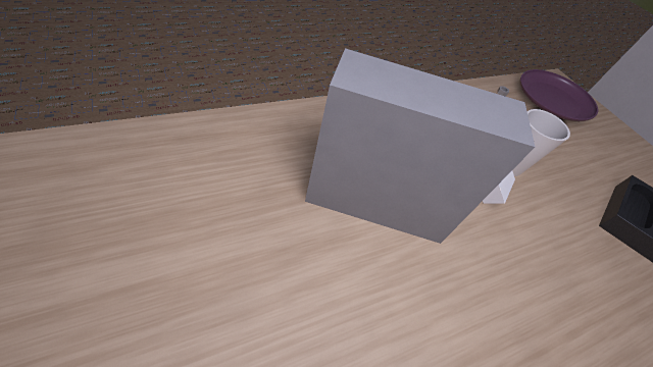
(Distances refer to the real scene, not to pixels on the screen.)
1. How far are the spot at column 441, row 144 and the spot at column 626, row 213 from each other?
0.41 m
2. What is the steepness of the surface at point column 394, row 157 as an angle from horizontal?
90 degrees
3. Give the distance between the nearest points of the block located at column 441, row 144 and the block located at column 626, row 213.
0.25 m
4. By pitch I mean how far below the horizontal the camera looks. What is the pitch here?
52 degrees
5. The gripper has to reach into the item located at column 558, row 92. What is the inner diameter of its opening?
0.16 m
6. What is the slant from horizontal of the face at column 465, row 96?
0 degrees
